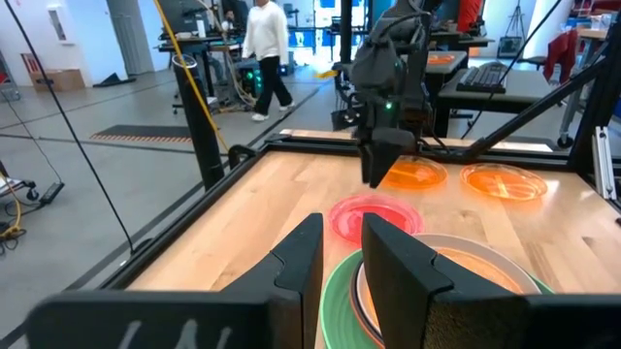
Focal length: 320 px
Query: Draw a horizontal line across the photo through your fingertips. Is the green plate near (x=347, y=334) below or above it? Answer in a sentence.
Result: The green plate near (x=347, y=334) appears below the fingertips in the photo.
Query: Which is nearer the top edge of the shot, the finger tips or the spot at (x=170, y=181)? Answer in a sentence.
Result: The spot at (x=170, y=181) is nearer the top of the shot than the finger tips.
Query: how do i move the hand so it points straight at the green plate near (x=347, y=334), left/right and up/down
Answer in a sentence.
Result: Jog 2.4 cm right and 19.9 cm down.
